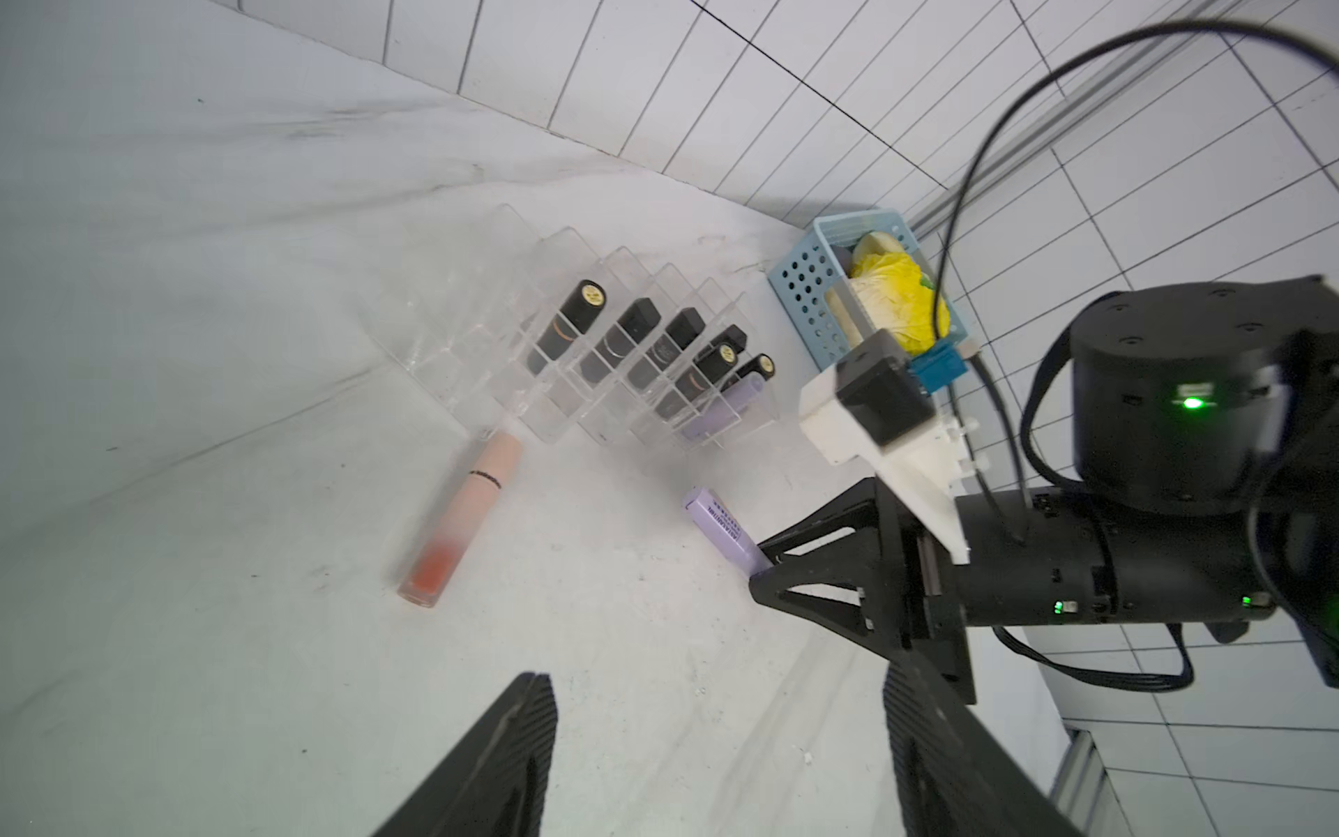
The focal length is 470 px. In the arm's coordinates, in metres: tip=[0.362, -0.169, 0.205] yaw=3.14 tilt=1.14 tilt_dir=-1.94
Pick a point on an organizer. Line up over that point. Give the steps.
Organizer: at (574, 390)
Where the gripper would land: (451, 707)
Error right in the image ≈ 0.035 m
Error up in the image ≈ 0.179 m
Image right, in the arm's axes = (cos(yaw), sin(yaw)) = (cos(3.14), sin(3.14)) = (-1.000, 0.002)
Image up, in the arm's axes = (-sin(yaw), cos(yaw)) = (-0.002, -1.000)
Move = error right × image right + error up × image up = 0.035 × (-1.000, 0.002) + 0.179 × (-0.002, -1.000) = (-0.035, -0.179) m
New position = tip + move = (0.362, -0.169) + (-0.035, -0.179) = (0.327, -0.348) m
Length of the move = √((-0.035)² + (-0.179)²) = 0.182 m
Lined up before moving (within 0.02 m)? 0.182 ≥ 0.02, so no
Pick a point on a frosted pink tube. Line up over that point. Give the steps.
Frosted pink tube: at (462, 518)
Where the gripper would land: (451, 707)
Error right in the image ≈ -0.017 m, after correcting for the viewing angle (in raw pixels, the point is right of the landing spot)
Error up in the image ≈ 0.079 m
Image right, in the arm's axes = (cos(yaw), sin(yaw)) = (cos(3.14), sin(3.14)) = (-1.000, 0.002)
Image up, in the arm's axes = (-sin(yaw), cos(yaw)) = (-0.002, -1.000)
Move = error right × image right + error up × image up = -0.017 × (-1.000, 0.002) + 0.079 × (-0.002, -1.000) = (0.017, -0.079) m
New position = tip + move = (0.362, -0.169) + (0.017, -0.079) = (0.379, -0.248) m
Length of the move = √(0.017² + (-0.079)²) = 0.081 m
Lined up before moving (within 0.02 m)? 0.081 ≥ 0.02, so no
